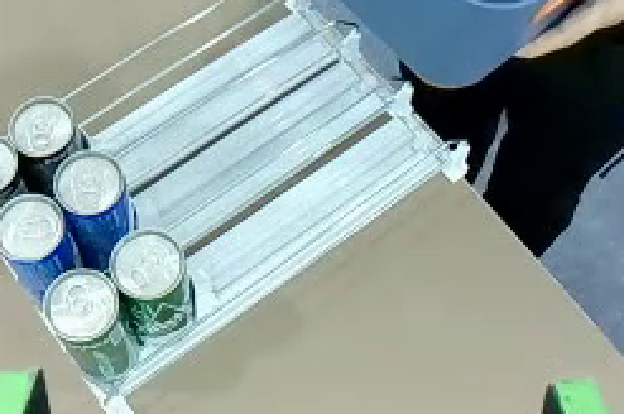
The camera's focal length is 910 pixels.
Question: Would the dark can seen at column 36, row 243 make it through a 3 cm-wide passage?
(A) Yes (B) No
Answer: B

Question: Please give distance of the blue tub seen at column 445, row 11 from the dark can seen at column 36, row 243.
(A) 211.9 cm (B) 32.3 cm (C) 60.5 cm (D) 113.3 cm
Answer: B

Question: Please report the distance between the lens and the blue tub.
(A) 50.1 cm (B) 95.1 cm
Answer: A

Question: depth of the dark can seen at column 36, row 243
(A) 179.1 cm (B) 125.9 cm (C) 88.5 cm (D) 62.2 cm
Answer: D

